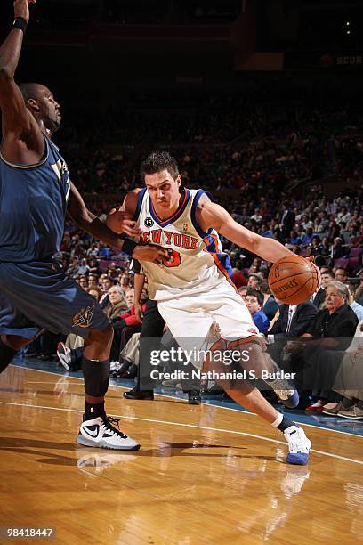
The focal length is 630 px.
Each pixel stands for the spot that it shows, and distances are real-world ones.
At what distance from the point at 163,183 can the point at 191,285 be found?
2.23ft

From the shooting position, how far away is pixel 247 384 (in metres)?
3.90

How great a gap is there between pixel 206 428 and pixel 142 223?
67.8 inches

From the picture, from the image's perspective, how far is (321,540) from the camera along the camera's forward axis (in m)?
2.49

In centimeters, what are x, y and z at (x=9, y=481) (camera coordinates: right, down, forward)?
(-85, 103, 313)

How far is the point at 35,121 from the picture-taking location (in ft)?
11.0

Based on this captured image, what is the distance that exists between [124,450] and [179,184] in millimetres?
1719

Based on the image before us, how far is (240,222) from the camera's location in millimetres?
16125

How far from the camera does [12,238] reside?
3.46 metres

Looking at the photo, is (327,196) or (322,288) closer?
(322,288)

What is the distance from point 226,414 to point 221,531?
3.06 m

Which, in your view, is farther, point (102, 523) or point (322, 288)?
point (322, 288)

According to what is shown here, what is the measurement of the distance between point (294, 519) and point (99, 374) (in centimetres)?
160

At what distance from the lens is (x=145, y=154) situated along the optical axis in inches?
955

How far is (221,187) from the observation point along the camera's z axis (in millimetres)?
20719

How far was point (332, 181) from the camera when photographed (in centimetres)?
1884

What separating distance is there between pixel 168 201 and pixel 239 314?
0.84 m

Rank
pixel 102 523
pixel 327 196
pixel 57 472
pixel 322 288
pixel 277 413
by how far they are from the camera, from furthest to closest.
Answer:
pixel 327 196 > pixel 322 288 > pixel 277 413 > pixel 57 472 > pixel 102 523

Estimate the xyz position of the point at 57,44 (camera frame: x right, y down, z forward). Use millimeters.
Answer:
(-4560, -8351, 23219)

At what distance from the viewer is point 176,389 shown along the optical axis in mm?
7262

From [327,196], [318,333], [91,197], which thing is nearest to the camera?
[318,333]

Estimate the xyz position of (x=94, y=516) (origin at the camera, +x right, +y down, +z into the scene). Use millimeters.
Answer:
(-361, 1016, 2629)

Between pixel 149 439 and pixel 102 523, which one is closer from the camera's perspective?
pixel 102 523
